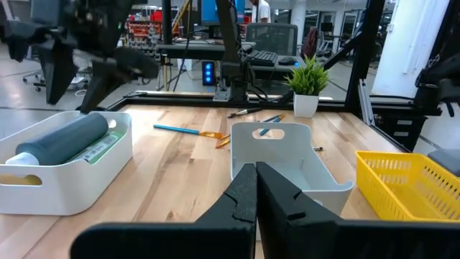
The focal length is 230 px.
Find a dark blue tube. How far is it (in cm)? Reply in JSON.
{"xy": [65, 140], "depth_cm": 34.3}
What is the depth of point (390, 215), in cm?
29.9
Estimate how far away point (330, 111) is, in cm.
72.4
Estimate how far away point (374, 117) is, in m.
0.722
